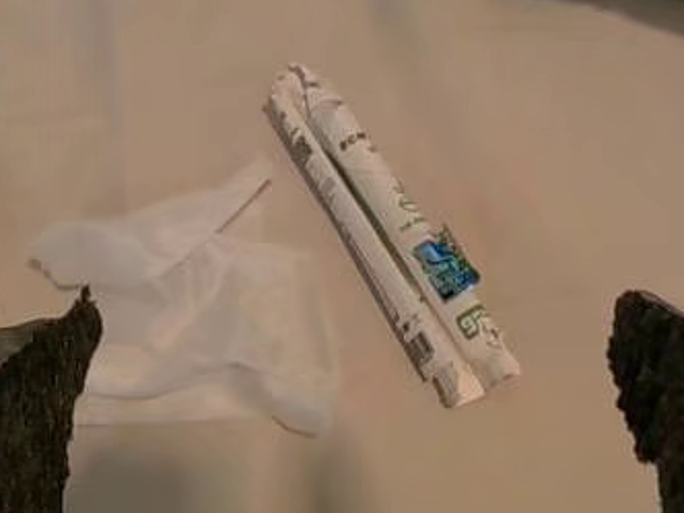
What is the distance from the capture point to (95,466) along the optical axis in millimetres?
291

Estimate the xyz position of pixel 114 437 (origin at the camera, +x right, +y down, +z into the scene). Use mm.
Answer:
(-82, 66, 294)

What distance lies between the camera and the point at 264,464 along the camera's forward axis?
0.29 meters

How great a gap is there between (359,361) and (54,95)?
17.2 centimetres

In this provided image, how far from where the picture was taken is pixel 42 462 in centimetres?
8.8

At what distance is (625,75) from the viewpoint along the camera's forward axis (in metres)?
0.34

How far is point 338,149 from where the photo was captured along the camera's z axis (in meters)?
0.33

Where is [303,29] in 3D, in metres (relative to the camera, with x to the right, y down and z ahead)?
(-0.016, -0.096, 0.354)

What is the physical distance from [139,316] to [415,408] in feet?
0.35

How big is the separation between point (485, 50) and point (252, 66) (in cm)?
9.6

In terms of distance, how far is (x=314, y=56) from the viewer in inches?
13.73

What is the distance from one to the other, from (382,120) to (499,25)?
2.58 inches

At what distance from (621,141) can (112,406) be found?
0.22 m

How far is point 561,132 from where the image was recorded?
13.12 inches

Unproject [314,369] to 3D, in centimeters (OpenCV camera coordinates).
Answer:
(-1.0, 4.1, 29.9)

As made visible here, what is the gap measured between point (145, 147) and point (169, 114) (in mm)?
18

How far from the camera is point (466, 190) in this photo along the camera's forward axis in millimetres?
325

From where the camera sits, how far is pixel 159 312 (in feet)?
1.00
